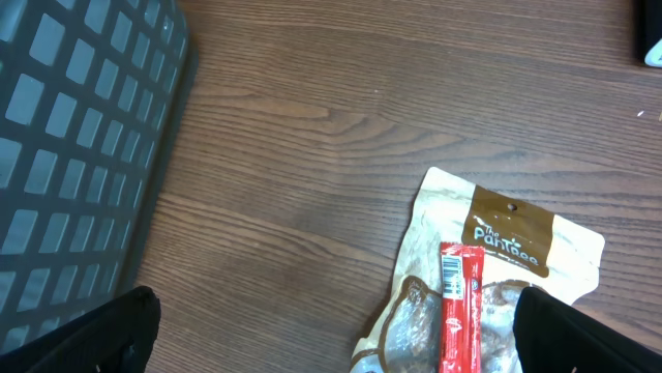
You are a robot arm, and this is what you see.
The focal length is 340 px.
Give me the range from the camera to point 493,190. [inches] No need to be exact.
Roughly 12 inches from the viewpoint.
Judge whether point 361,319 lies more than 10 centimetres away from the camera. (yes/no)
Yes
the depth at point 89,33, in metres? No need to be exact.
Roughly 0.21 metres from the viewpoint.
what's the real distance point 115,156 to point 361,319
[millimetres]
Best guess: 241 millimetres.
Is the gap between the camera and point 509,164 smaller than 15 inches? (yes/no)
Yes
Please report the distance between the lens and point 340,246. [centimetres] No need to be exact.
I'd say 31 centimetres.
